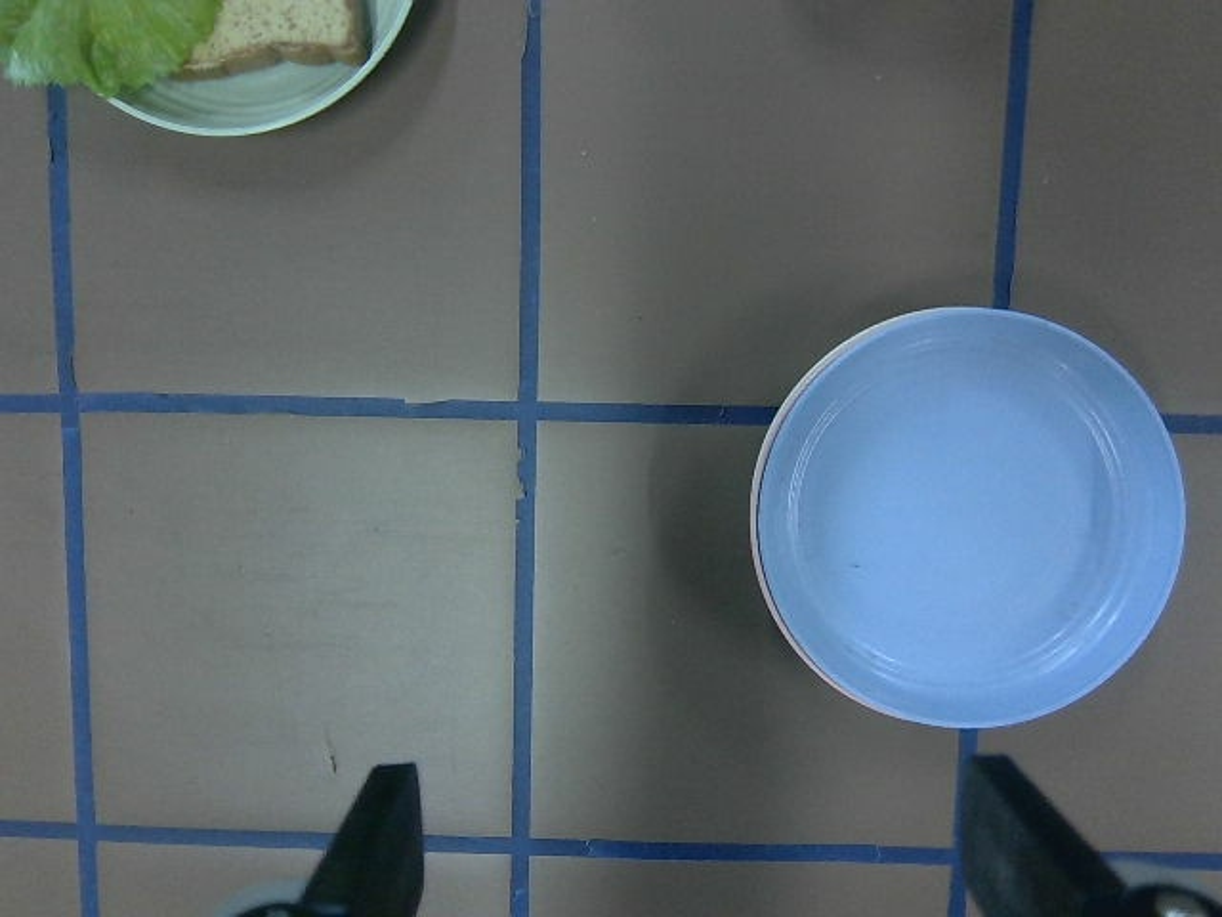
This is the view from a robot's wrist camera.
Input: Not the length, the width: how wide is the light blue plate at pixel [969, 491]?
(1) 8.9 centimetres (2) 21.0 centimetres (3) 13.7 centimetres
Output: (2) 21.0 centimetres
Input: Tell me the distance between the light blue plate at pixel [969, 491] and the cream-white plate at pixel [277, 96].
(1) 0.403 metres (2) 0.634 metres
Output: (1) 0.403 metres
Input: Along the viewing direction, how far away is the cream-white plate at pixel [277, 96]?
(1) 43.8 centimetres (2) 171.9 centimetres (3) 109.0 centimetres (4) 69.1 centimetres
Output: (1) 43.8 centimetres
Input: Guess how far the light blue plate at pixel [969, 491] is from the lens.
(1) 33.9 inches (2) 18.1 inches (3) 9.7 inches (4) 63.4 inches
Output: (2) 18.1 inches
